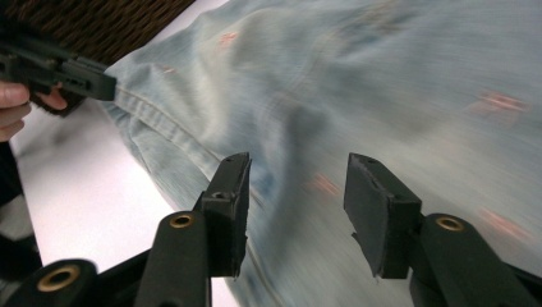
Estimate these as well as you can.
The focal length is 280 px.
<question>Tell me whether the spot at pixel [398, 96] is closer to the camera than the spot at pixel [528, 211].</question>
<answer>No.</answer>
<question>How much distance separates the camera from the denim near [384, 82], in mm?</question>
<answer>195</answer>
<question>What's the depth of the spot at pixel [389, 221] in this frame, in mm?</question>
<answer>73</answer>
